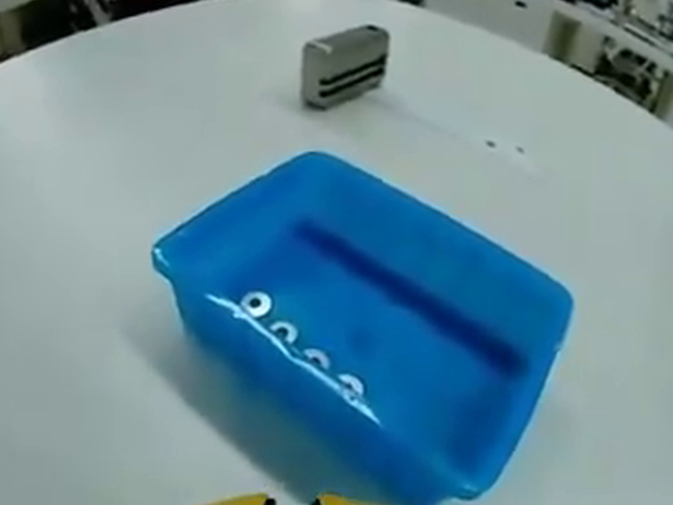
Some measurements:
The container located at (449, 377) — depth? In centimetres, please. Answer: approx. 21.1 cm
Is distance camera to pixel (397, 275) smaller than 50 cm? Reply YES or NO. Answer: YES
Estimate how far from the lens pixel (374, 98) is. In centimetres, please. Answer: approx. 44.8 cm
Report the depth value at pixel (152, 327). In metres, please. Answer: approx. 0.211 m
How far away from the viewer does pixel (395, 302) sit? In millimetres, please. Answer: approx. 241 mm
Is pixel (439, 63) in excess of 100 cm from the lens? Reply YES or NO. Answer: NO
